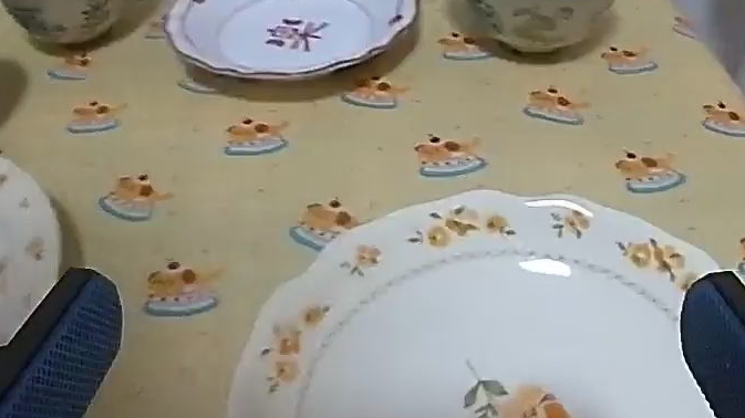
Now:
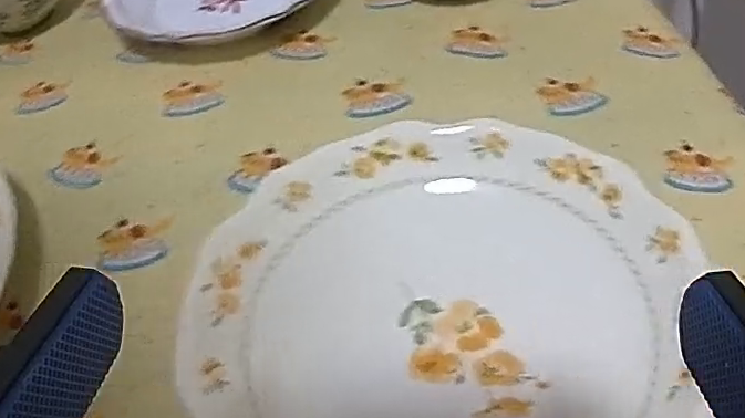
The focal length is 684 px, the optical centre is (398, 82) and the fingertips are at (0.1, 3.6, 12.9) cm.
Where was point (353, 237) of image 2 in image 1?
[422, 308]
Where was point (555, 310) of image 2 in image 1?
[624, 402]
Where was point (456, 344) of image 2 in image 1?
out of view
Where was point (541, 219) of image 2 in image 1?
[618, 305]
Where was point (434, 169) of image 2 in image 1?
[511, 243]
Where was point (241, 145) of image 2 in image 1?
[305, 194]
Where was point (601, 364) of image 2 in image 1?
out of view
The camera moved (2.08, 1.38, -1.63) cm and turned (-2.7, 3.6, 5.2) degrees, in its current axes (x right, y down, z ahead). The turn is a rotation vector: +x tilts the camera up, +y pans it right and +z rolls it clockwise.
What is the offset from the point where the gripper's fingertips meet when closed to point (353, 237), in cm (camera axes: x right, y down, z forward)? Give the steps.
Same point in image 1: (422, 308)
Lens distortion: small
Corrected for the turn = (422, 308) rotated by (2.7, -3.6, -5.2) degrees = (398, 271)
Disparity in x = 398 - 353 = 45 px
Pixels from centre = 398 - 398 = 0 px
Depth = (focal length * move right - pixels from centre * move ahead) / disparity = (684 * 2.08 - 0 * (-1.63)) / 45 = (1422.72 - 0) / 45 = 1422.72 / 45 = 31.6 cm
Right of the camera = (x - centre x) * depth / focal length = (353 - 398) * 31.6 / 684 = -2.1 cm
Down from the camera = (y - centre y) * depth / focal length = (237 - 82) * 31.6 / 684 = 7.2 cm
From the fingertips = (right, down, depth) - fingertips = (-2.1, 7.2, 31.6) - (0.1, 3.6, 12.9) = (-2.2, 3.6, 18.7) cm
Would the fingertips close on that exact spot? no
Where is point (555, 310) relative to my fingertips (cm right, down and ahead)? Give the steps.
Same point in image 1: (624, 402)
Lens distortion: too large to triangulate
Depth by eye ~ 27.5 cm
Right of the camera ~ 6.7 cm
Down from the camera ~ 9.8 cm
From the fingertips = (right, down, depth) - fingertips = (6.7, 9.8, 27.5) - (0.1, 3.6, 12.9) = (6.6, 6.2, 14.6) cm
Would the fingertips close on that exact spot? no
